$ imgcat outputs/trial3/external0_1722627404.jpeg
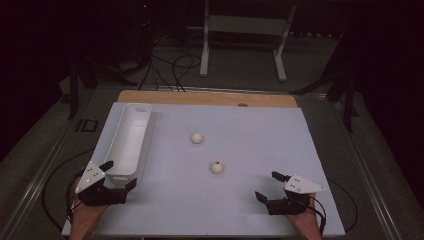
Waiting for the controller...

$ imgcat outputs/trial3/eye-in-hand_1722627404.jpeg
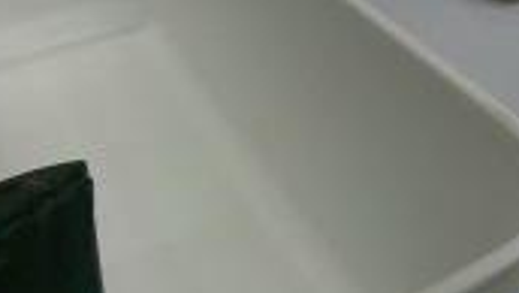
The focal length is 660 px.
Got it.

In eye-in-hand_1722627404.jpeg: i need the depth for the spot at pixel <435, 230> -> about 14.1 centimetres
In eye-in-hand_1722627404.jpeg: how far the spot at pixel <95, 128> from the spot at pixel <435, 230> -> about 16.6 centimetres
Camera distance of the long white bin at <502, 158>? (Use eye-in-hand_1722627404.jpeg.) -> about 11.1 centimetres
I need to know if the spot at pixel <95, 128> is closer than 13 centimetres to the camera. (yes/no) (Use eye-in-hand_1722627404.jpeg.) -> no
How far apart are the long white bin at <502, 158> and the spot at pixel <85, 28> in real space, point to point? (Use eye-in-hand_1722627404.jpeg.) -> about 25.0 centimetres
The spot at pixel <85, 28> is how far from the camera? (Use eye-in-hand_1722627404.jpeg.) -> about 32.2 centimetres
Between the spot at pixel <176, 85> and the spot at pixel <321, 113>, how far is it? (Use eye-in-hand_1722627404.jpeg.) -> about 12.0 centimetres
